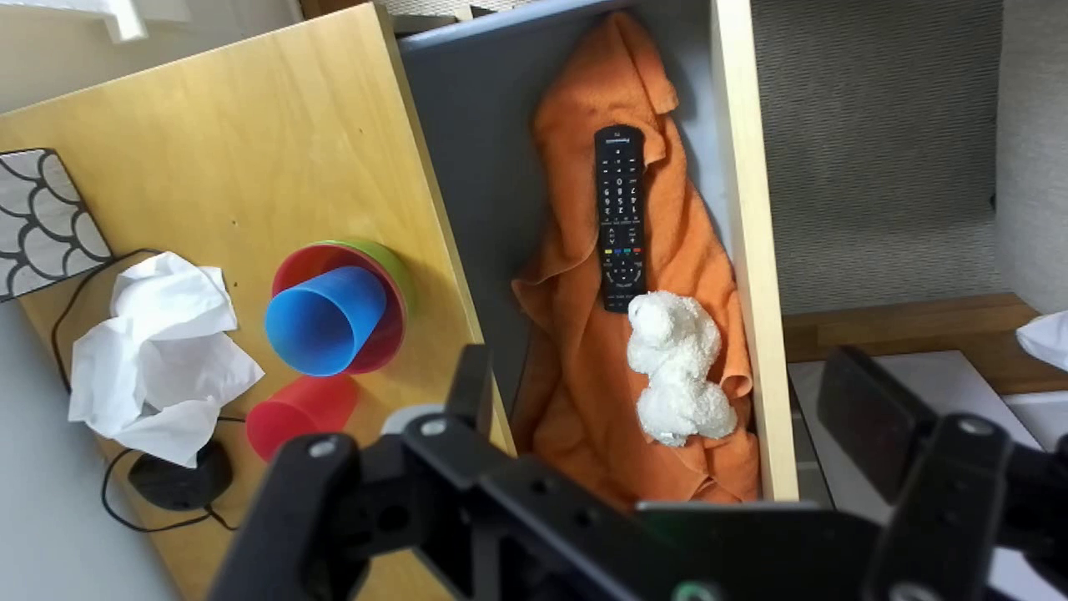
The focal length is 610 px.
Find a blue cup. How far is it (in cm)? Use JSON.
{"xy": [324, 349], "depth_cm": 50.8}
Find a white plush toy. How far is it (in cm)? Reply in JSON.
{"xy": [672, 347], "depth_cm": 66.1}
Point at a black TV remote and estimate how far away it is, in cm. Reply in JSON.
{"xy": [617, 140], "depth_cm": 65.1}
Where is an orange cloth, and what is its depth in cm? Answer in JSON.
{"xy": [580, 386], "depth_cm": 77.6}
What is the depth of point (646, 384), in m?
0.720
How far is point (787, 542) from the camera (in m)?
0.088
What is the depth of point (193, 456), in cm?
59.8
